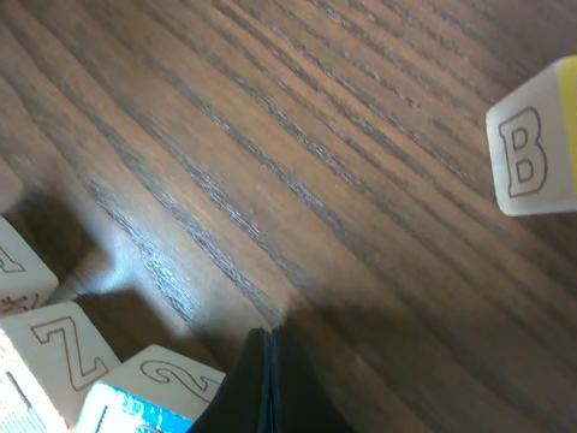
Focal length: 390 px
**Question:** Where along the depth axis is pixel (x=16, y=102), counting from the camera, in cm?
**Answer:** 11.5 centimetres

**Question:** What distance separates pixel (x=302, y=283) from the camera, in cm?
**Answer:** 10.8 centimetres

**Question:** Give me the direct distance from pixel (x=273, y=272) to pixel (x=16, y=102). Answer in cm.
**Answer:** 9.5 centimetres

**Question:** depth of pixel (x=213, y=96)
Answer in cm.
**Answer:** 11.3 centimetres

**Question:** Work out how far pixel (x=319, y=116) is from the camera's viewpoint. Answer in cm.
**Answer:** 11.1 centimetres

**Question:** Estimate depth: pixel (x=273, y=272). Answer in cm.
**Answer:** 10.8 centimetres

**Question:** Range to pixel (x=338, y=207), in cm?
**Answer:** 10.9 centimetres

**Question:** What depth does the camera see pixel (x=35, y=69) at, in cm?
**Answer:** 11.6 centimetres

